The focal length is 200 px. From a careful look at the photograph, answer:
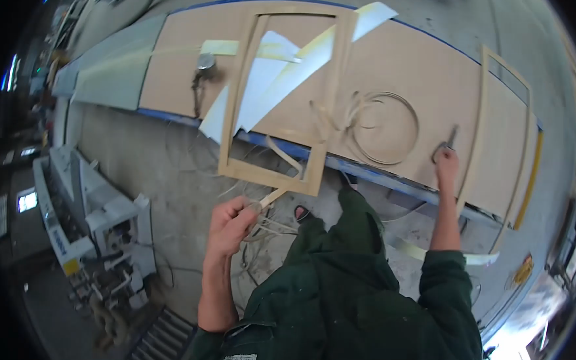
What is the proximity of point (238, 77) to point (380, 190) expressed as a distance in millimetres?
1083

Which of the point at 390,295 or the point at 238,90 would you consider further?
the point at 238,90

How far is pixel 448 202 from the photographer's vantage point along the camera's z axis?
37.3cm

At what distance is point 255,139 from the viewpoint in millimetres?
784

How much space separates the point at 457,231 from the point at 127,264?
249.7cm

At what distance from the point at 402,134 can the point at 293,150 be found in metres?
0.407

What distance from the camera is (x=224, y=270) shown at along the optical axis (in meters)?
0.337

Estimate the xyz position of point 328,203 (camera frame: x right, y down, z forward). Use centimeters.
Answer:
(28.1, 16.5, 136.8)

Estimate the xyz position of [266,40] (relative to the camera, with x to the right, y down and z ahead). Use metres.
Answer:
(-0.091, -0.554, 0.656)

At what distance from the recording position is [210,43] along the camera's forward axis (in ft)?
2.276

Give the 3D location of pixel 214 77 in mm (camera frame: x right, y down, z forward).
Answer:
(-322, -445, 752)

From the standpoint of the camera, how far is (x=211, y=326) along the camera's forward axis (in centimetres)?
31.0

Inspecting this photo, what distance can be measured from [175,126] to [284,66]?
1.202 metres

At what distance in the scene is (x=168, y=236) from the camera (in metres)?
1.835

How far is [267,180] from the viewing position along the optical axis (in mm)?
762

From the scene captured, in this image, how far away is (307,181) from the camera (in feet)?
2.400

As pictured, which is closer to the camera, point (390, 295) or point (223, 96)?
point (390, 295)

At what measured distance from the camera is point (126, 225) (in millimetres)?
1629

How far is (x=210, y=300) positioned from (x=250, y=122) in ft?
2.063

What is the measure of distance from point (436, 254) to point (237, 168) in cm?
73.4
